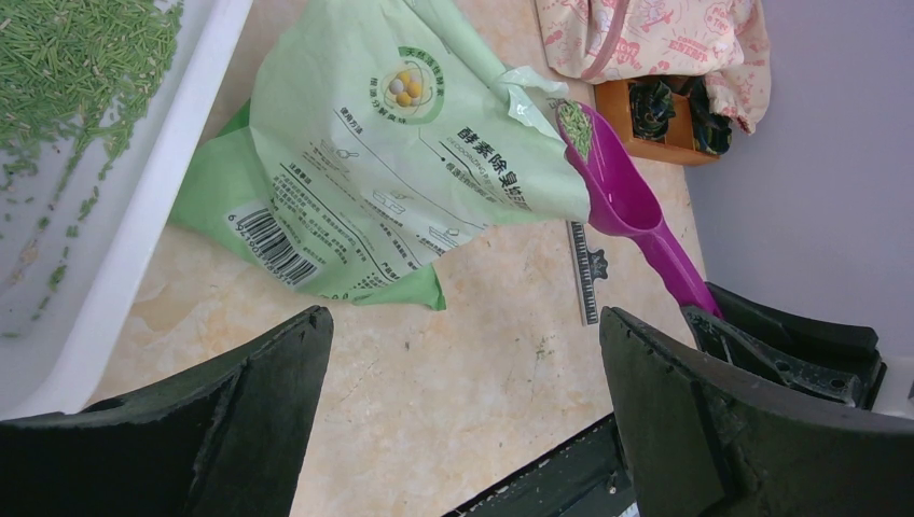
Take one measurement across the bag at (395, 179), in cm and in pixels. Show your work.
Physical span ≈ 20.9 cm
Edges: (311, 295), (490, 50)
Span in pixels = sqrt((490 - 311)^2 + (295 - 50)^2) = 303 px
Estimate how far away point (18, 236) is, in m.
0.286
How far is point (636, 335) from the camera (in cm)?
11.8
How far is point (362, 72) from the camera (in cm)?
25.8
